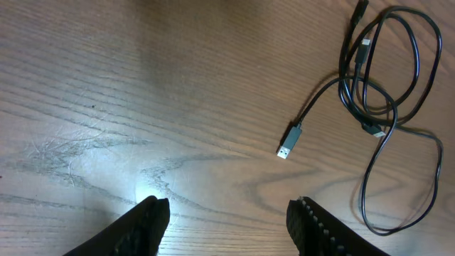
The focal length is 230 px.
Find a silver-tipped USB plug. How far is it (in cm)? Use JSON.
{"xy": [288, 142], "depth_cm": 26.8}
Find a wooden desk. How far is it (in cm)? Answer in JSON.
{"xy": [106, 84], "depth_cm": 19.4}
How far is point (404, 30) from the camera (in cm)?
28.8
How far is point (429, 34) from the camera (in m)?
0.304
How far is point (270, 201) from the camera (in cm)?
29.5
